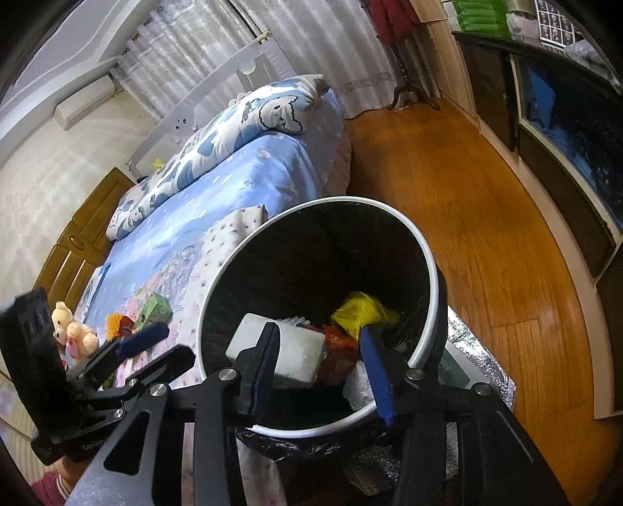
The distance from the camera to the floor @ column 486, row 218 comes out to 74.2 cm.
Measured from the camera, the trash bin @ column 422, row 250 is 14.3 cm away.
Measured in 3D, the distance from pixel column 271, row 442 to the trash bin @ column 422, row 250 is 15.6 cm.
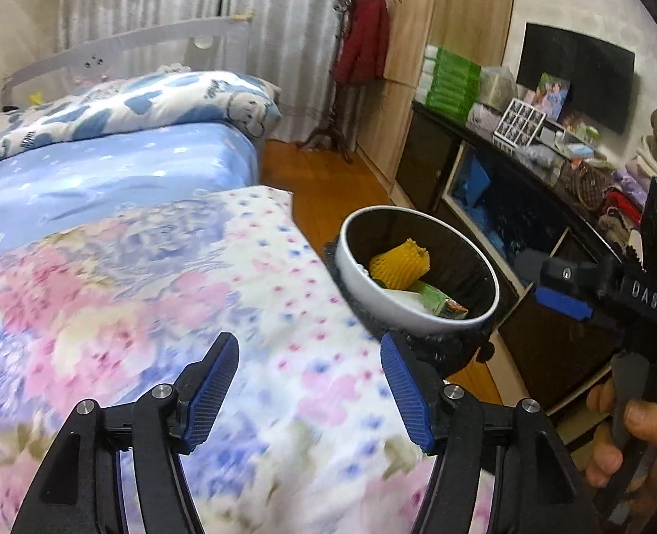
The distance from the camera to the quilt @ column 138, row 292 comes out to 23.8 cm.
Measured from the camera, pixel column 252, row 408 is 18.8 cm away.
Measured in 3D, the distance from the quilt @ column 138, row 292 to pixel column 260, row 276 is 13.1 cm.
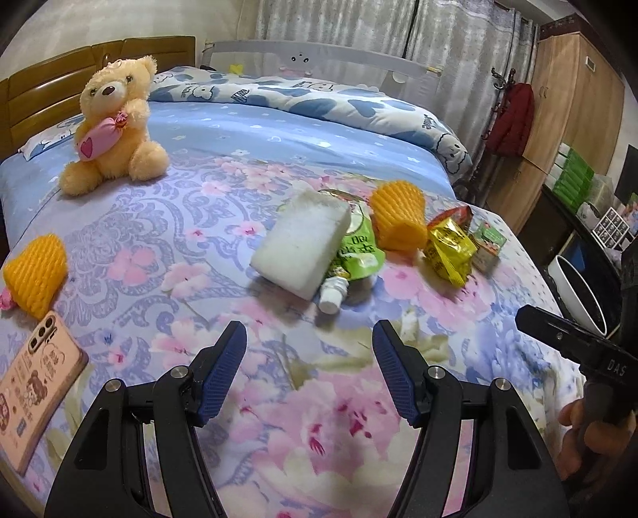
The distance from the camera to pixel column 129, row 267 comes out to 18.5 cm.
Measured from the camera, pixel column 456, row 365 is 16.3 cm away.
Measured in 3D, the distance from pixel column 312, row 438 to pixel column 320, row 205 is 16.4 cm.
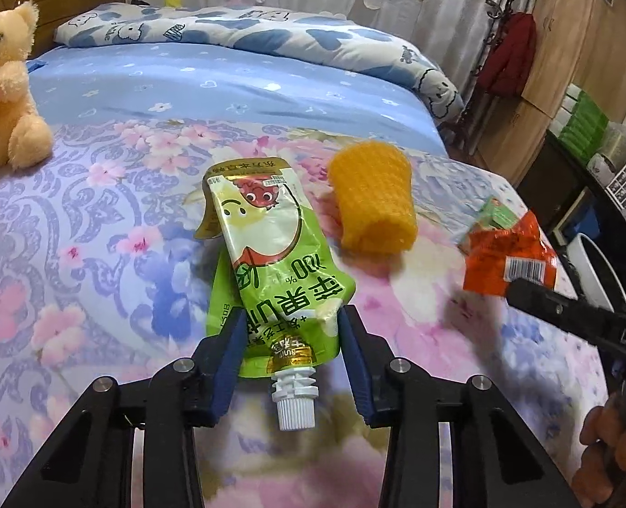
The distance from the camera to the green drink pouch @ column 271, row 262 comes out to 12.7 cm.
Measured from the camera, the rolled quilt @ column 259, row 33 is 74.5 cm away.
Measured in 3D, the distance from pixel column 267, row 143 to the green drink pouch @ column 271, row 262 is 18.8 cm.
